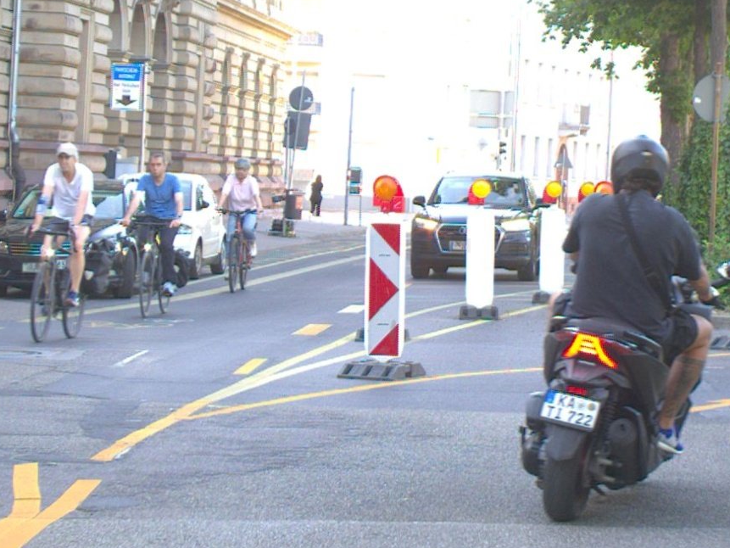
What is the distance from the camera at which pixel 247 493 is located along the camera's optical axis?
1389 cm

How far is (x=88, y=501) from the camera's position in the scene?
1341 cm

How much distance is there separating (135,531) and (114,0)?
129 ft

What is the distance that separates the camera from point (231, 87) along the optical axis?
2587 inches

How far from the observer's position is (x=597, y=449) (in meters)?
12.4

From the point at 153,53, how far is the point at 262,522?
44369mm

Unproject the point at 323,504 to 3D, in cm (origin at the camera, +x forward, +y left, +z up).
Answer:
(1336, 19, -105)

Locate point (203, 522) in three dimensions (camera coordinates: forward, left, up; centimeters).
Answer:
(1271, 71, -108)

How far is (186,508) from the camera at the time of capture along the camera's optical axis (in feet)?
43.3

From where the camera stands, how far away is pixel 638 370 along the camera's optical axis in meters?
12.5

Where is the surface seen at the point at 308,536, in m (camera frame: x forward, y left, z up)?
(12.17, 0.24, -1.09)

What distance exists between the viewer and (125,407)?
18.2m

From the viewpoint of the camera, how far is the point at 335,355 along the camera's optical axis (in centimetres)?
2421

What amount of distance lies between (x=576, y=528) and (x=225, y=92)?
53.6 metres

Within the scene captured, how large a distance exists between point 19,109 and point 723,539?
36.7m

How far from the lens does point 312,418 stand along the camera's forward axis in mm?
17967

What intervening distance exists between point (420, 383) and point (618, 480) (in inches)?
339

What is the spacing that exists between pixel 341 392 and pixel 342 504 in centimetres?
690
